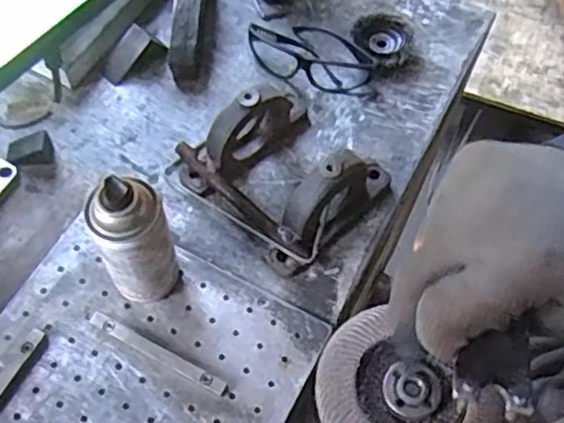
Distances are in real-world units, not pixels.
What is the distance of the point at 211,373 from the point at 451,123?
1.13 metres

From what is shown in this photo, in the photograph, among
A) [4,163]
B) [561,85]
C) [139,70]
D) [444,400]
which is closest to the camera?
[444,400]

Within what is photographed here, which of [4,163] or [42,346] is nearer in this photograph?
[42,346]

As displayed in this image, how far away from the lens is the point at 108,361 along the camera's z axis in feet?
1.91

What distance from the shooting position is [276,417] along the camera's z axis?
561mm

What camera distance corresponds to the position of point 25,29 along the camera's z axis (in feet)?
2.36

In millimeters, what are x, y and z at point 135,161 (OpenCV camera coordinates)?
(-155, -53, 697)

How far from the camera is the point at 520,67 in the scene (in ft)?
3.83

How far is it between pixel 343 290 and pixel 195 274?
14.2cm

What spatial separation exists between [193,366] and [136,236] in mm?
142

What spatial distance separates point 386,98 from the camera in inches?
29.27

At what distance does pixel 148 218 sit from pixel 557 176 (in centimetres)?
31.5

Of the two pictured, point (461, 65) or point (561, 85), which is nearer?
point (461, 65)

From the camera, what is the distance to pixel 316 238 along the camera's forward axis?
615 mm

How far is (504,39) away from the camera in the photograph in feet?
3.93

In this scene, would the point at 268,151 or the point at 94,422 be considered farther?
the point at 268,151

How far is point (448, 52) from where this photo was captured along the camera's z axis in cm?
78.2

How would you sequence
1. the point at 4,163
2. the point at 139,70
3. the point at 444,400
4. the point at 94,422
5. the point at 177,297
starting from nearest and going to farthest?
1. the point at 444,400
2. the point at 94,422
3. the point at 177,297
4. the point at 4,163
5. the point at 139,70

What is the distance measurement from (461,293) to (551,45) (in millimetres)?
1059

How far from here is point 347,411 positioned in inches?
12.56

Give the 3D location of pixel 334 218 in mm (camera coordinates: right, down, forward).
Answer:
(51, 7, 639)

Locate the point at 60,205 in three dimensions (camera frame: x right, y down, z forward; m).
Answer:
(-0.225, -0.006, 0.669)
